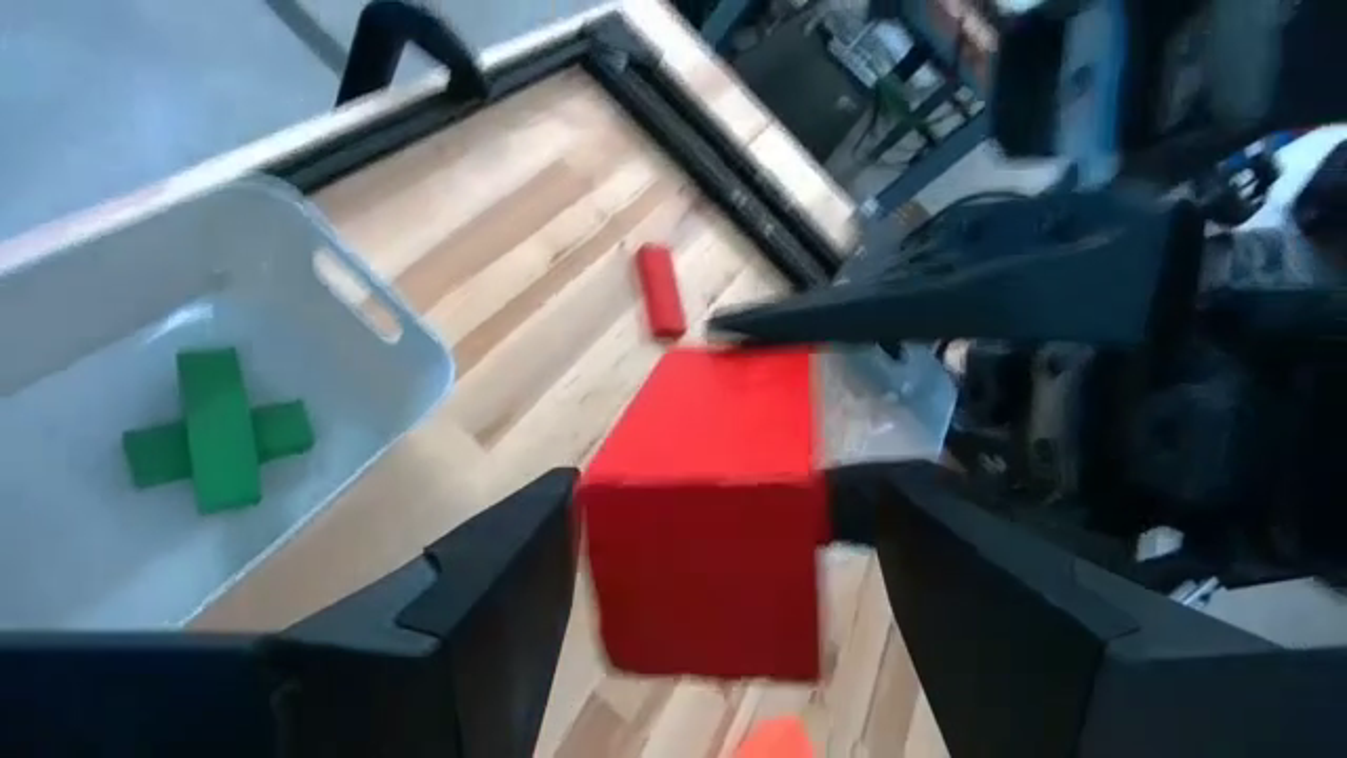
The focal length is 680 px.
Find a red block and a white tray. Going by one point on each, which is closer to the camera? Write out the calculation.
Red block: pixel (704, 495), depth ≈ 8.1 cm
White tray: pixel (198, 276), depth ≈ 33.8 cm
Depths: 8.1 < 33.8
Answer: red block
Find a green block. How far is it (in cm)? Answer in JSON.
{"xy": [217, 413], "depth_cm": 31.0}
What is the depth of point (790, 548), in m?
0.081
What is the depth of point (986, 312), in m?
0.131
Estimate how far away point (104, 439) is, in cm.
30.3
